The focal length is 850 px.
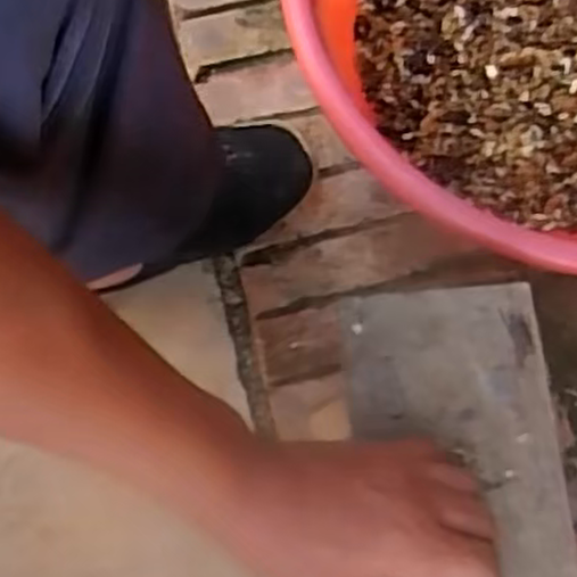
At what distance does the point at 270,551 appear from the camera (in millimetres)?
393

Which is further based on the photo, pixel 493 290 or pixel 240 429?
pixel 493 290

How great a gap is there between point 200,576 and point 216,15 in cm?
48.8

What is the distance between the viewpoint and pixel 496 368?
1.631 feet

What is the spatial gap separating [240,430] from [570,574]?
0.214 metres

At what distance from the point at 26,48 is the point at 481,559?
0.306 m

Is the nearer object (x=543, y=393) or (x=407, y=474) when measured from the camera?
(x=407, y=474)

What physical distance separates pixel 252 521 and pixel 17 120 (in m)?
0.201

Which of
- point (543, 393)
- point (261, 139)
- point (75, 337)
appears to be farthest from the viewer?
point (261, 139)

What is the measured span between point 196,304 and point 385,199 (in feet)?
0.614

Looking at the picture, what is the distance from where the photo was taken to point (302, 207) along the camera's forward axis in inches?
28.69

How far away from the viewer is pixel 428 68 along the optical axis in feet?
2.374

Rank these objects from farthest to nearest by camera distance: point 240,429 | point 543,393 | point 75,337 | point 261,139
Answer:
1. point 261,139
2. point 543,393
3. point 240,429
4. point 75,337

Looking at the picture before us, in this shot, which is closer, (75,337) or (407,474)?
(75,337)

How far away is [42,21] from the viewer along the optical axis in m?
0.312

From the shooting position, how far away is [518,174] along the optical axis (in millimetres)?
711

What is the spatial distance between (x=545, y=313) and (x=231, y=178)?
0.932 ft

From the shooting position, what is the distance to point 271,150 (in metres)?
0.691

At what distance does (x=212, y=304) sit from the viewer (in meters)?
0.744

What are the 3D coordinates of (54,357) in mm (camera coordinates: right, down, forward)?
(-88, 26, 323)

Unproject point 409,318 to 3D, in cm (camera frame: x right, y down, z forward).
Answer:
(7.3, 1.8, 50.5)

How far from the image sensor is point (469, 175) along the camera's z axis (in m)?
0.714

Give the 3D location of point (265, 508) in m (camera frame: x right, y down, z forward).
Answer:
(-0.010, 0.101, 0.390)
